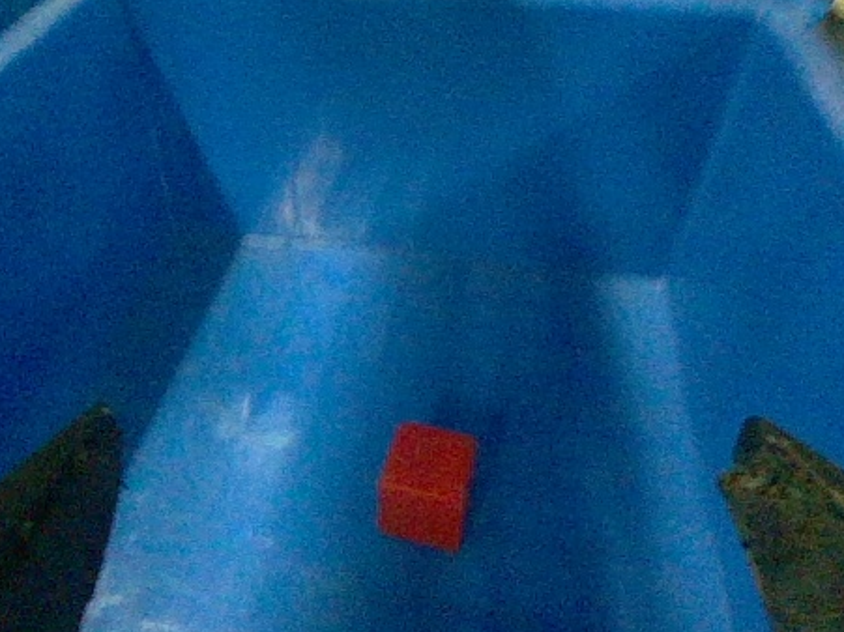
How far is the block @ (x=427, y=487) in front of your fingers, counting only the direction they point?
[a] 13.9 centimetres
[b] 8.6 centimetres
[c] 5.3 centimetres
[a]
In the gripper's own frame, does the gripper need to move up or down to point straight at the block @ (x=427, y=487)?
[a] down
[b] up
[a]
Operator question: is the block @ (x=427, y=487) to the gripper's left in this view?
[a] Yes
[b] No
[b]
